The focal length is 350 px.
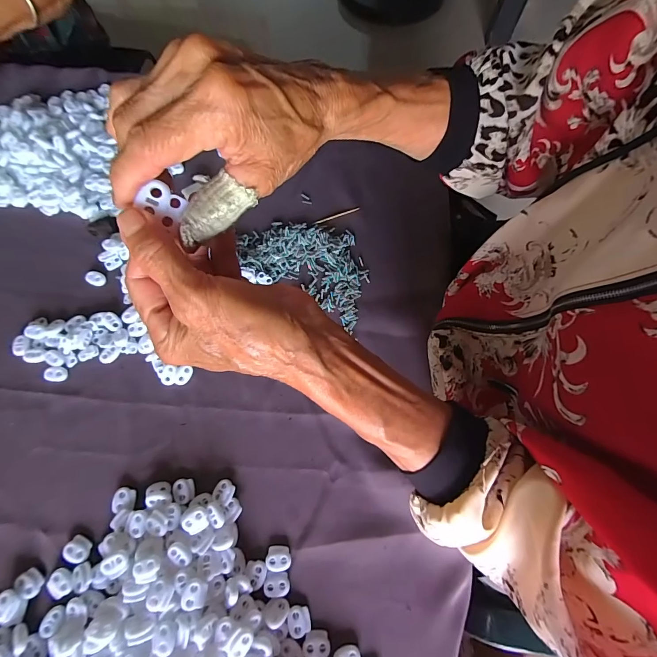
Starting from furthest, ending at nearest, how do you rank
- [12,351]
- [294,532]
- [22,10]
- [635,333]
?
[22,10]
[12,351]
[294,532]
[635,333]

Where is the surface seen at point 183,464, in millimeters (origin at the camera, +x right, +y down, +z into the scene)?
(-139, 131, 340)

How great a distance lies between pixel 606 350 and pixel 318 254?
0.969 ft

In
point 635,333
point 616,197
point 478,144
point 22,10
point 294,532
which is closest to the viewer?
point 635,333

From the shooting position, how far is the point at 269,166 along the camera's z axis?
0.577ft

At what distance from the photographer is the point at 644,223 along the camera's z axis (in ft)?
0.624

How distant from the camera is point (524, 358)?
287mm

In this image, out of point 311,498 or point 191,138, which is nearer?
point 191,138

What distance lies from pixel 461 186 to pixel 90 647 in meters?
0.486

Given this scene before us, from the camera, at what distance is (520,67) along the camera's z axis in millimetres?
273

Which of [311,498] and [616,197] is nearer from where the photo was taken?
[616,197]

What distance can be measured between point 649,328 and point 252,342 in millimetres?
196

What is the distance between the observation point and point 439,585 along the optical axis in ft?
1.022

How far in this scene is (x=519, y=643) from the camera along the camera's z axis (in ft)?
1.030

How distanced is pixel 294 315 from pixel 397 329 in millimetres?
226

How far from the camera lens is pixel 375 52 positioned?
4.559 feet

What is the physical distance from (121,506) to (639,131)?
48.1 cm

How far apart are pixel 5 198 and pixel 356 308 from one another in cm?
44.8

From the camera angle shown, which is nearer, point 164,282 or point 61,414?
point 164,282

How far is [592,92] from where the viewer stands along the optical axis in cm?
23.2

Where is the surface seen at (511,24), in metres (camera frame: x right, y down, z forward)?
(0.626, -1.041, 1.209)

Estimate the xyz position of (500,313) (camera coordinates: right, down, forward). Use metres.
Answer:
(0.160, -0.014, 0.329)

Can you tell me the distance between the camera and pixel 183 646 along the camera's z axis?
27.4cm
